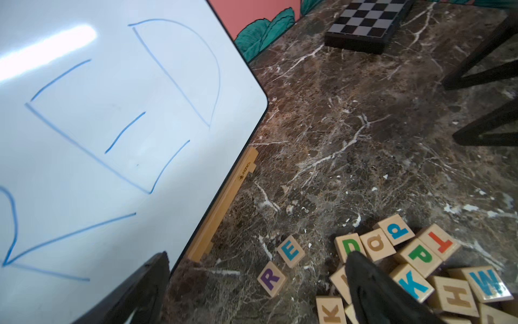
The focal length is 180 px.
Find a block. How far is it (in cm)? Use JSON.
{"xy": [290, 250], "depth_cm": 25.6}
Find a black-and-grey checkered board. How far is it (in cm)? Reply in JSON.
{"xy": [367, 17], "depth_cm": 45.7}
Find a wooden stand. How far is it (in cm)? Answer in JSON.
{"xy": [200, 246], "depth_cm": 26.8}
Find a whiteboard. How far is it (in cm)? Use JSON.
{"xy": [133, 107], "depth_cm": 21.6}
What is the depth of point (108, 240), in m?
0.210
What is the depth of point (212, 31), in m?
0.275
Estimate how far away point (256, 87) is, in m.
0.345
